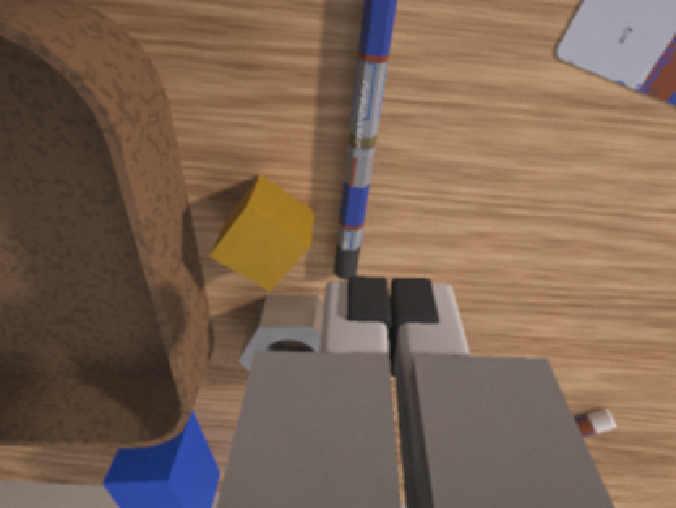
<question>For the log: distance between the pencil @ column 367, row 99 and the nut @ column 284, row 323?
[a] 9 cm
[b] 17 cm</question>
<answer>[a]</answer>
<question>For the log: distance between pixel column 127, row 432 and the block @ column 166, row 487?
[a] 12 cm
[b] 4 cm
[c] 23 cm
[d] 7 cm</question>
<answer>[b]</answer>
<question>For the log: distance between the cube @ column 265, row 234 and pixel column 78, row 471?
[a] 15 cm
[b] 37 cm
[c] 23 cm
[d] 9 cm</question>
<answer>[c]</answer>
